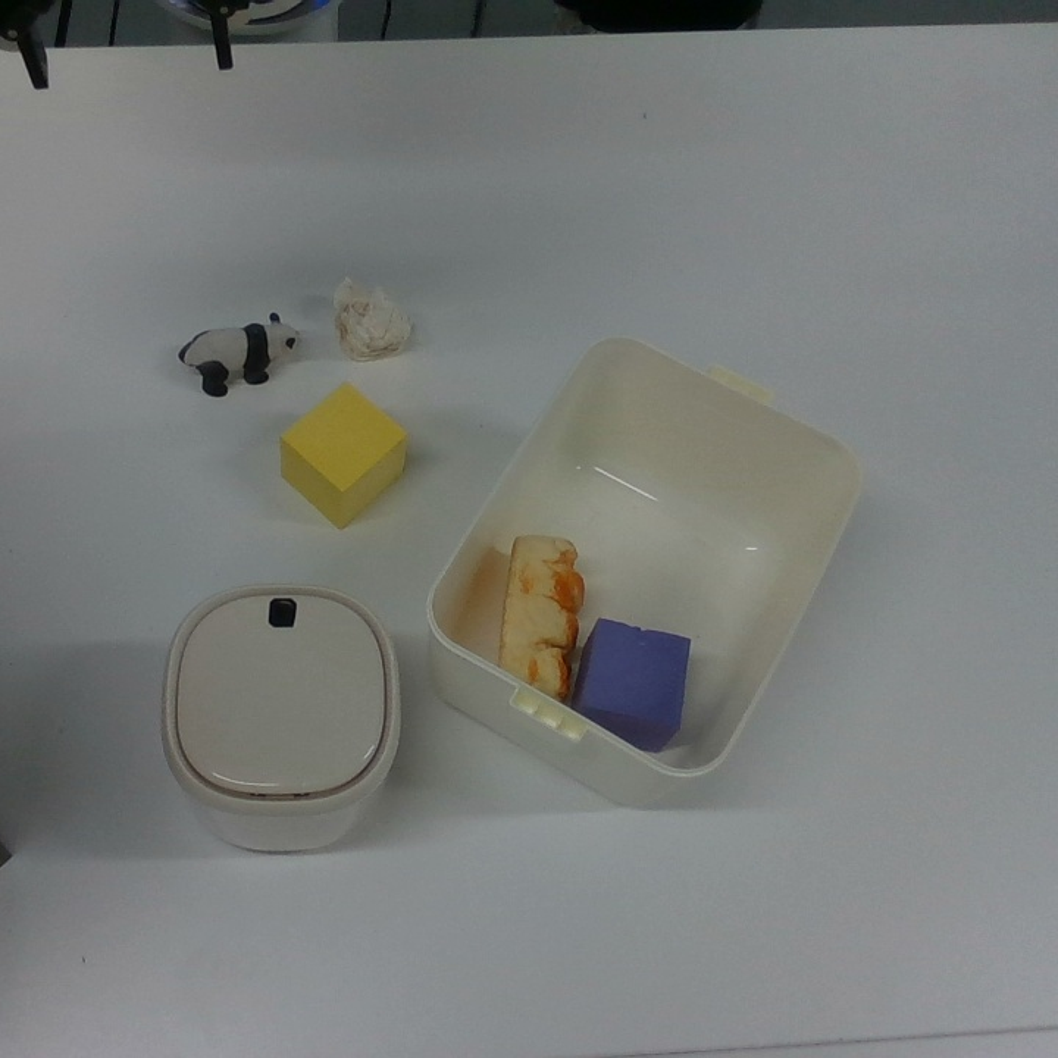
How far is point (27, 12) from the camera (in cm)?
60.0
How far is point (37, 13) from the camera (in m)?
0.602
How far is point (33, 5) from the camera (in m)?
0.596
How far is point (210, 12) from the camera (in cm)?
61.9
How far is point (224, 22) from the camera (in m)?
0.634
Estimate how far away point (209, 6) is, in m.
0.616
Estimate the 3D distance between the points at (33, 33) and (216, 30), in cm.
9.2
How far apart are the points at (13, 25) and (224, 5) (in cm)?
9.9
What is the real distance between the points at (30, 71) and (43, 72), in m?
0.011
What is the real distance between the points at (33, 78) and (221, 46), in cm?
9.5
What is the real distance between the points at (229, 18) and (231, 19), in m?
0.002
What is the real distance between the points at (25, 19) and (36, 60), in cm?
3.1
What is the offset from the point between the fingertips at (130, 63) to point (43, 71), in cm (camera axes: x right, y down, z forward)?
-4.2, 0.7, -0.8
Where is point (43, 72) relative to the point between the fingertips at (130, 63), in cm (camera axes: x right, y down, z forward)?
-4.2, 0.8, -0.9
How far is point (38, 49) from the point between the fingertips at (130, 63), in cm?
4.5
